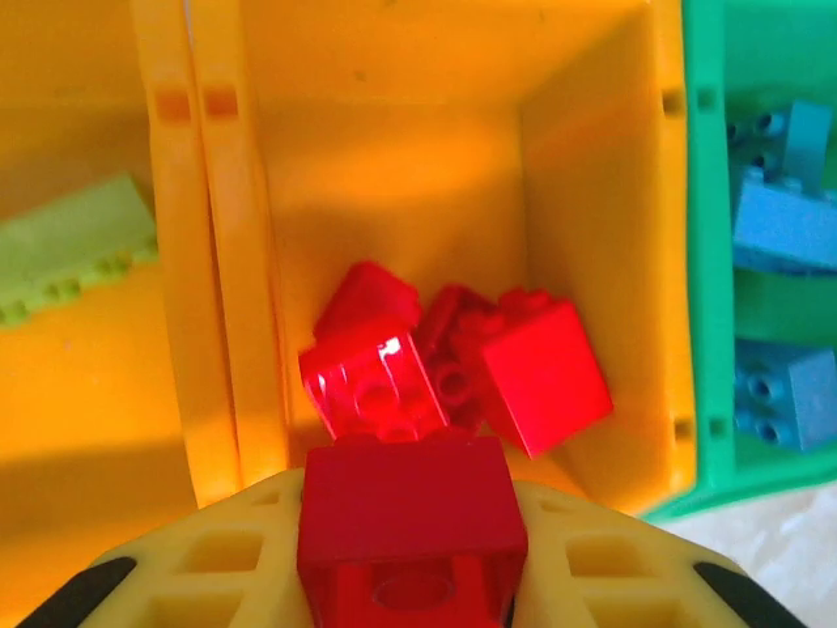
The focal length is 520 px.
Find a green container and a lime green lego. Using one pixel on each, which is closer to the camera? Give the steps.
Green container: at (760, 55), depth ≈ 17.1 cm
Lime green lego: at (76, 242), depth ≈ 14.3 cm
Compare the depths: 14.3 < 17.1
Closer to the camera: lime green lego
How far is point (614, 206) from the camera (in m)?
0.151
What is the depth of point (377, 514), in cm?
6.5
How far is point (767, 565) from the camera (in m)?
0.257
